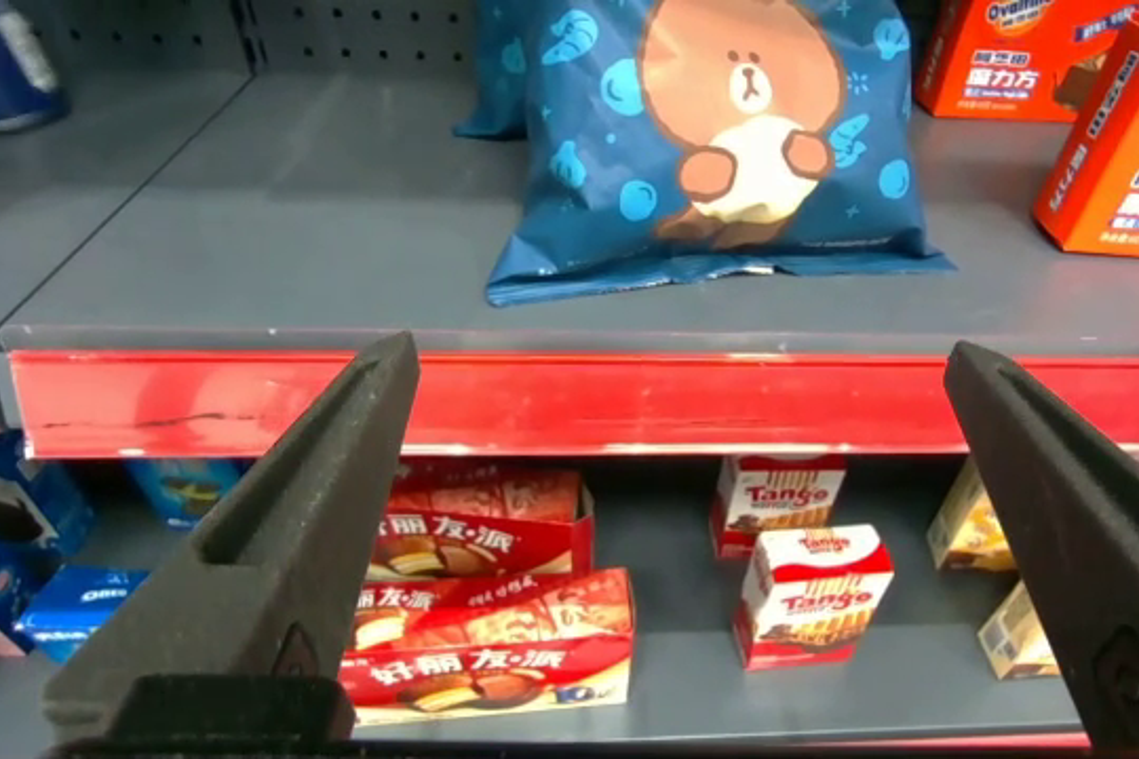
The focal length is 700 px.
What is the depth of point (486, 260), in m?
0.312
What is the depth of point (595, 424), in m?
0.278
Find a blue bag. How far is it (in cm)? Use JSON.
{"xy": [718, 108], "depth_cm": 28.3}
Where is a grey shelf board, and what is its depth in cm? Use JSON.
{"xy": [53, 176], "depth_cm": 34.9}
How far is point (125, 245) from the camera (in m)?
0.304
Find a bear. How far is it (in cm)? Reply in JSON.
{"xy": [737, 60], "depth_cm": 28.5}
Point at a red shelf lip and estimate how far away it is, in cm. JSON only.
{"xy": [114, 403], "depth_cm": 25.8}
